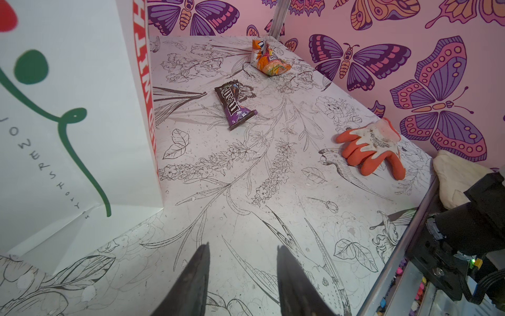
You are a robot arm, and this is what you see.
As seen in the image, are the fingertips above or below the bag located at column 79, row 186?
below
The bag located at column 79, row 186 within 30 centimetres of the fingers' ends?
yes
